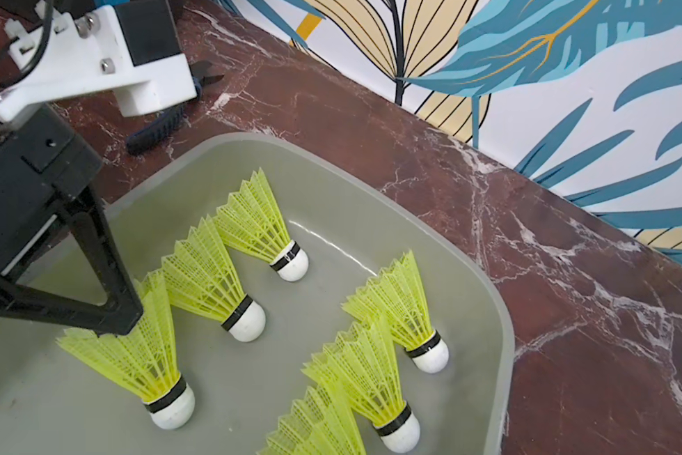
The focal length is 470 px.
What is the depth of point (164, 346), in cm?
26.9
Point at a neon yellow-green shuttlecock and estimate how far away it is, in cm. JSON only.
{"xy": [394, 297], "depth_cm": 32.6}
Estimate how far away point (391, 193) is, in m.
0.47
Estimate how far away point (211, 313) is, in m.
0.31
